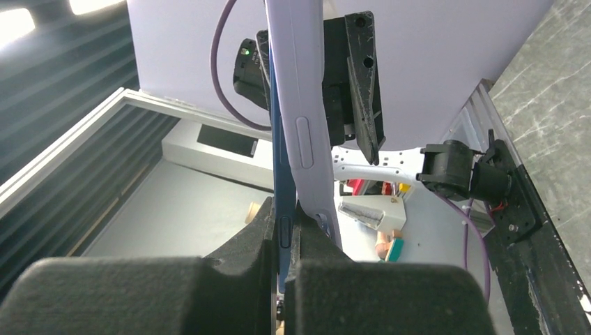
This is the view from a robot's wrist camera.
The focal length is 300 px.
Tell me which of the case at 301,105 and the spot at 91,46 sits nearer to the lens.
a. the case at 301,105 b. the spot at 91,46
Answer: a.
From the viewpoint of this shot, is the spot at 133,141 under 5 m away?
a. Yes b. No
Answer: a.
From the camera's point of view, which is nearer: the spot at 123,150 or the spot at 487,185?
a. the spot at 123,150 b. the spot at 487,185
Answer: b.
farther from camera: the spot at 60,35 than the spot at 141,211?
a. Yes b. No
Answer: b.
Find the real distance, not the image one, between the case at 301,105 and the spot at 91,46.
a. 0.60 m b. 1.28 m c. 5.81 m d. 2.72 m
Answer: d.
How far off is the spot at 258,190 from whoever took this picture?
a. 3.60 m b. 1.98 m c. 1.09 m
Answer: a.
